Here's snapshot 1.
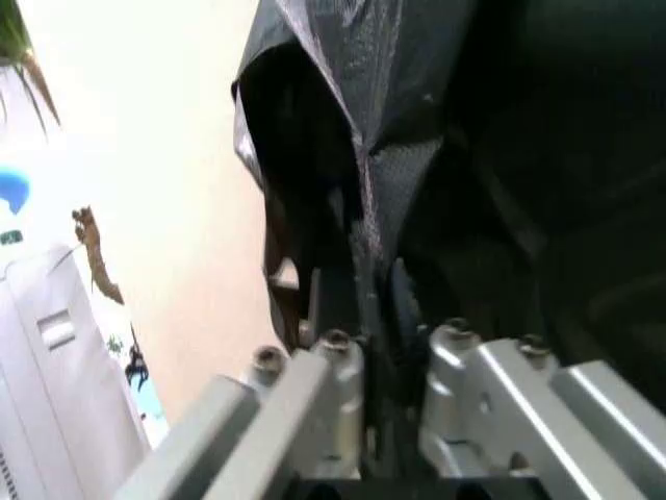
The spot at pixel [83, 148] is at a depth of 21 inches.
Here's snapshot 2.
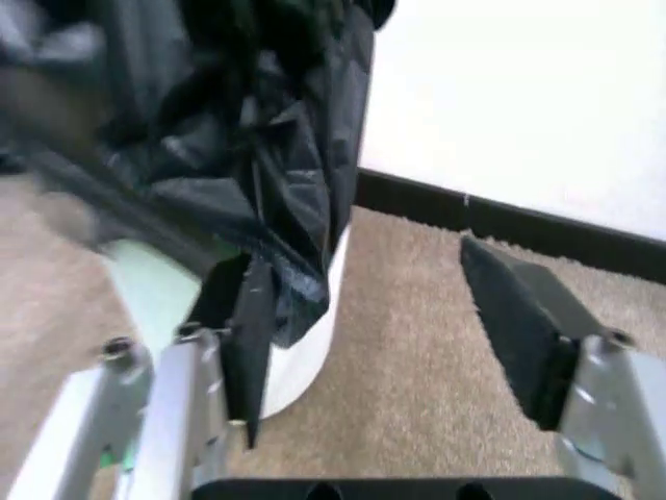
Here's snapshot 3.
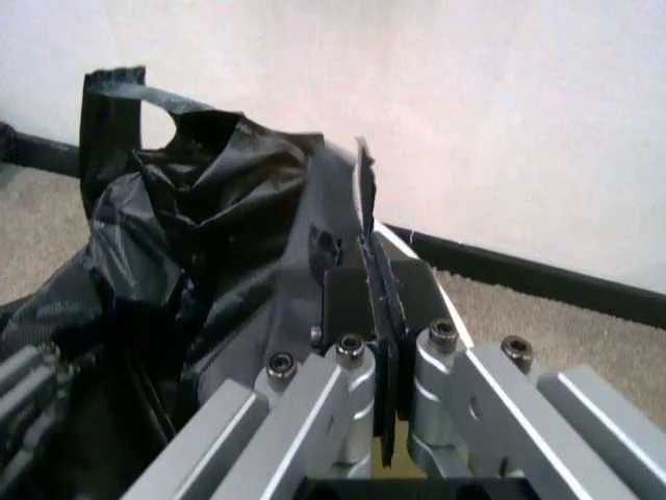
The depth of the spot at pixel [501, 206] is 19 inches.
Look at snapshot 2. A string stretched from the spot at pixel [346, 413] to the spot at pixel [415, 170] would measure 12 inches.
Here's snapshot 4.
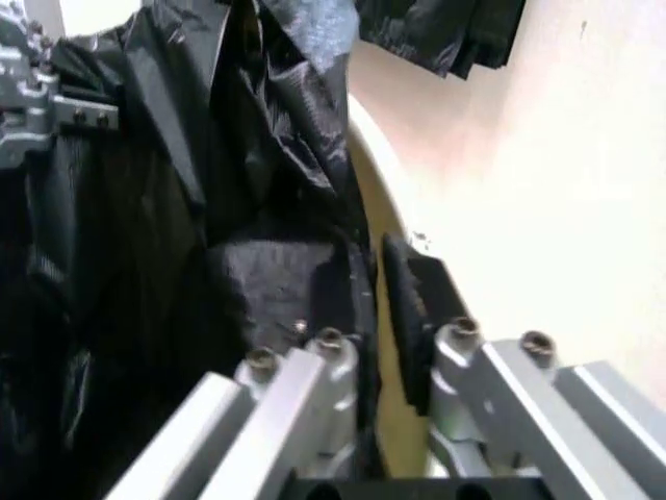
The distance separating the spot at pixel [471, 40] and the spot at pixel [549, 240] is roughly 8 inches.
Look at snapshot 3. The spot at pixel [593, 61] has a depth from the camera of 14 inches.
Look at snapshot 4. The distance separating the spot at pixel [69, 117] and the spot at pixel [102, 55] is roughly 1 inch.
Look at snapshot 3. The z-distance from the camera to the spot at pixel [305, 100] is 18 inches.
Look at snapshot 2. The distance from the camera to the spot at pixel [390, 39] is 17 inches.
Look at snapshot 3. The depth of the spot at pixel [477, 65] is 15 inches.
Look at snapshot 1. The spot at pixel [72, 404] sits 41 inches from the camera.
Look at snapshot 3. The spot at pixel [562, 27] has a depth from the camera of 13 inches.
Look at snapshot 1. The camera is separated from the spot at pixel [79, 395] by 41 inches.
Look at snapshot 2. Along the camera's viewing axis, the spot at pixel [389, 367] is 15 inches out.
